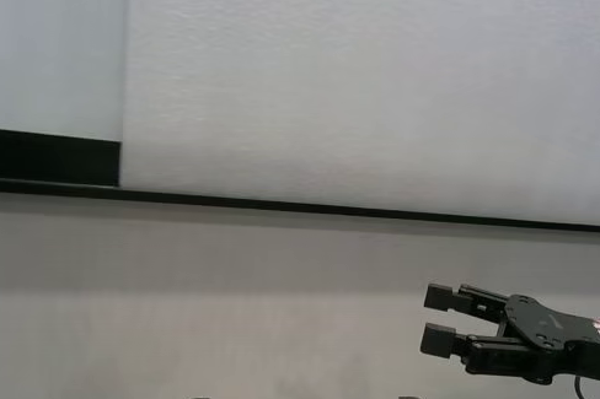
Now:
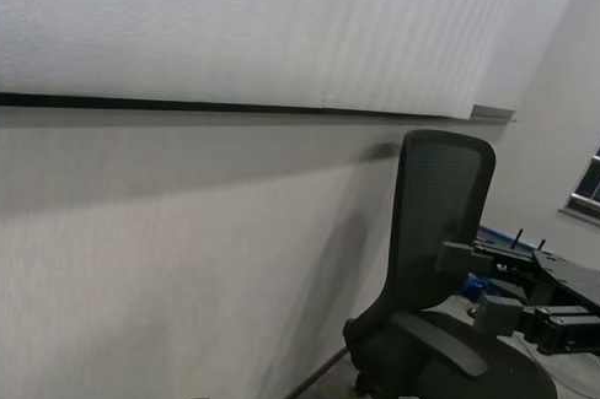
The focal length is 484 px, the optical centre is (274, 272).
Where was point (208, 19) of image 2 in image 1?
[297, 121]
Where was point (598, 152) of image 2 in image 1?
out of view
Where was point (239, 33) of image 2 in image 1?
[326, 130]
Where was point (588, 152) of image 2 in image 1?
out of view
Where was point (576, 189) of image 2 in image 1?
out of view
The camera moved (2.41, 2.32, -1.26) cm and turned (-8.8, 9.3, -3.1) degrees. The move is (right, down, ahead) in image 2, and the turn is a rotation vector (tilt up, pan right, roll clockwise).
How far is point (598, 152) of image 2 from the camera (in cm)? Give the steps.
Same point in image 1: out of view, so can't triangulate
Estimated depth ≈ 237.1 cm
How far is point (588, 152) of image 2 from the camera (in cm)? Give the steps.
Same point in image 1: out of view, so can't triangulate
Estimated depth ≈ 236.2 cm
